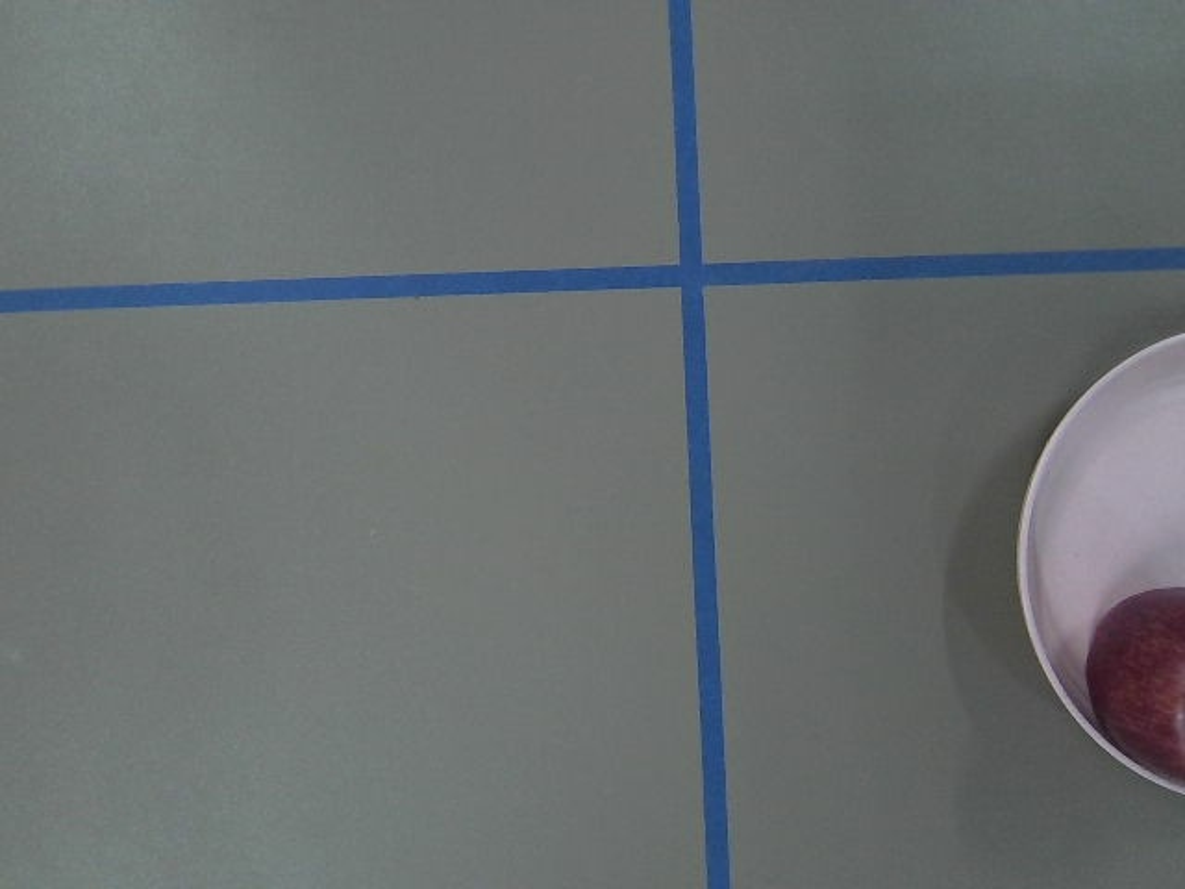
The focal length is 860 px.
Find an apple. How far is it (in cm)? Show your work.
Pixel: (1148, 676)
Endpoints: (1135, 595), (1135, 760)
Size in the image = 760 - 595 = 165 px
Physical size ≈ 6.5 cm
Depth = focal length · physical size / size in the image = 860 · 6.5 / 165 = 33.9 cm
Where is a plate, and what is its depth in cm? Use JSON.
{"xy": [1093, 502], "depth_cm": 37.6}
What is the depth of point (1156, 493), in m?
0.377
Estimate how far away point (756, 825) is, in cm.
37.7
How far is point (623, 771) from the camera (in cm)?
37.7
